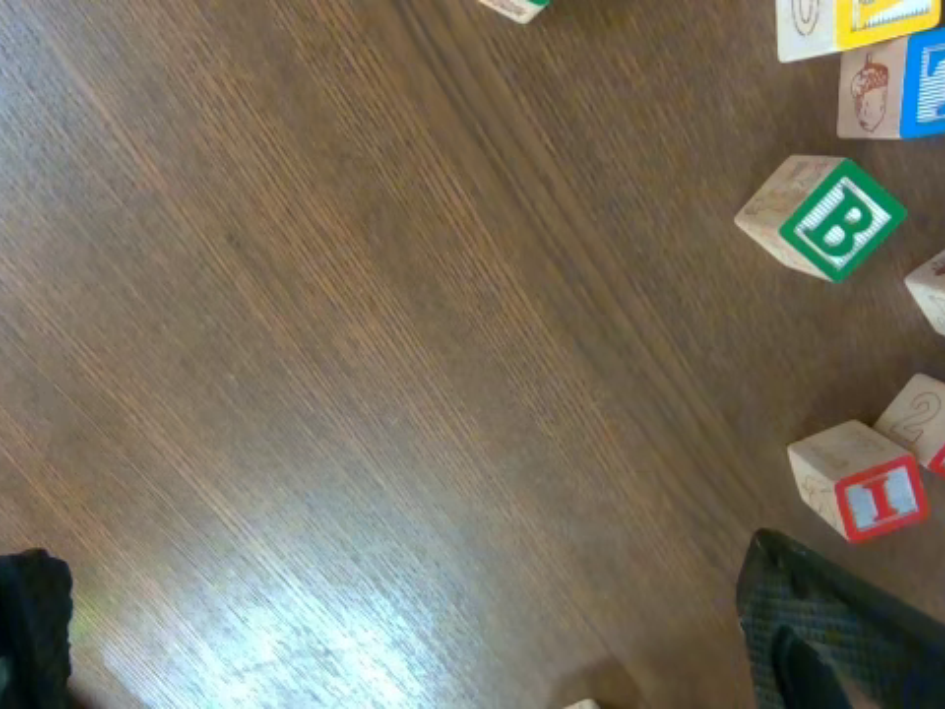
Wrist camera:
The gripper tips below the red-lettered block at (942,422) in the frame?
Yes.

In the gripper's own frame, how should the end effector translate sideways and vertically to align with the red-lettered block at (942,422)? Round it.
Right 21 cm, down 6 cm.

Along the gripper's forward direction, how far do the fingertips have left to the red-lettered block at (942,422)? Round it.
Approx. 13 cm.

